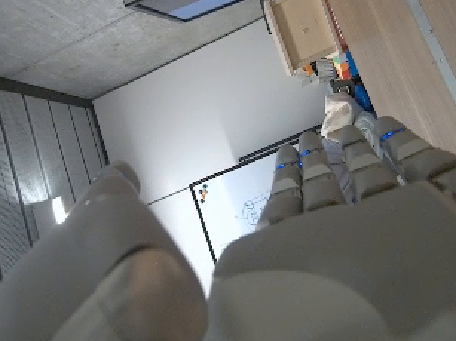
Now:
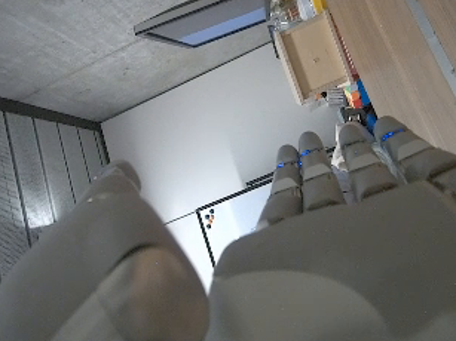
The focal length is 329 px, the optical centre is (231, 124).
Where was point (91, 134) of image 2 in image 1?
[83, 112]
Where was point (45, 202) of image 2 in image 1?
[40, 183]
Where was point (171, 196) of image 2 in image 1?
[164, 173]
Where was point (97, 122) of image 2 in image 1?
[88, 99]
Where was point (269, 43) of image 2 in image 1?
[261, 19]
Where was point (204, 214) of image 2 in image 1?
[197, 189]
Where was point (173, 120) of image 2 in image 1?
[165, 97]
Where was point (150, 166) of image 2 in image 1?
[142, 143]
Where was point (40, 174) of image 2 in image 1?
[34, 155]
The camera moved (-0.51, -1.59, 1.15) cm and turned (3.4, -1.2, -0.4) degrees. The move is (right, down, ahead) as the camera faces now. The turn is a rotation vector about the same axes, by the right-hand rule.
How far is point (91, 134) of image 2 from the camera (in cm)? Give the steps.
In image 1: (83, 112)
Lens distortion: small
With the camera's turn undone = (83, 112) rotated by (-3.4, 1.2, 0.4) degrees = (91, 131)
Shift in y = 131 - 134 = -3 px, too small to triangulate
Depth ≈ 253.6 cm
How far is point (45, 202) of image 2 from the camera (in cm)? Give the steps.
In image 1: (40, 183)
Lens distortion: small, but non-square pixels can throw off triangulation
Depth ≈ 186.9 cm
